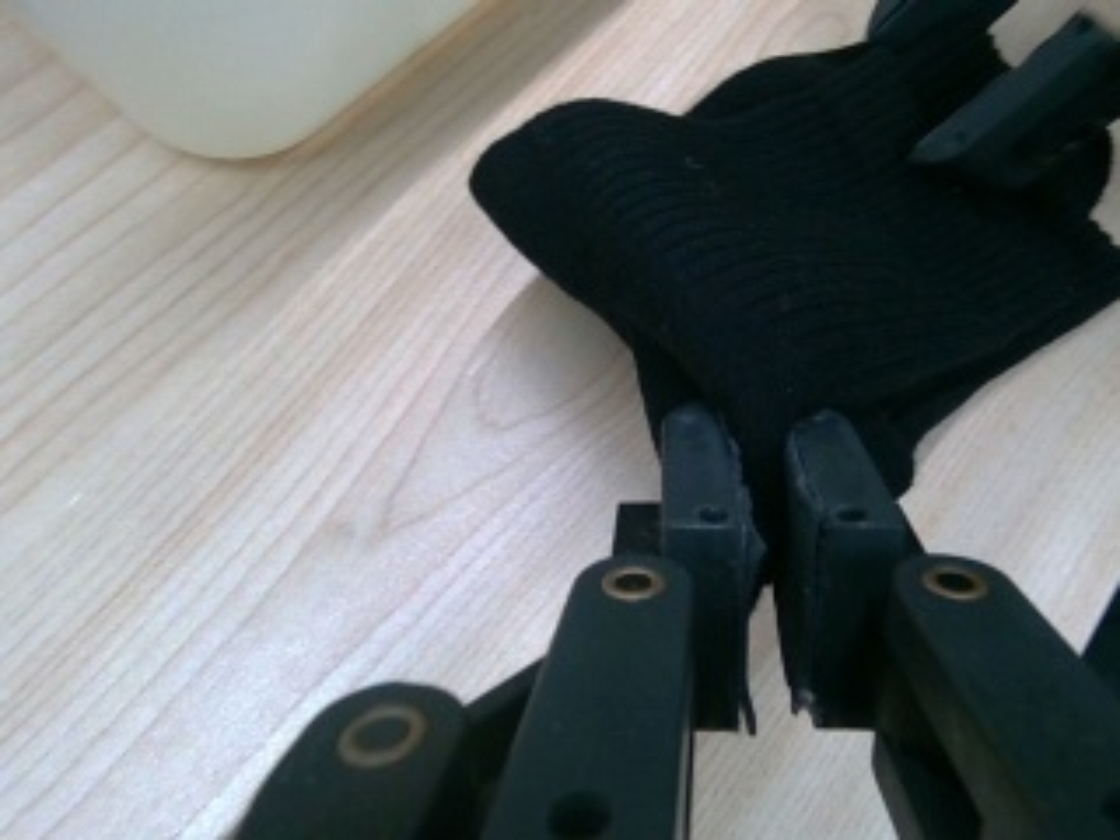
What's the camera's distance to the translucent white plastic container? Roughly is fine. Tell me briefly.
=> The depth of the translucent white plastic container is 14 cm.
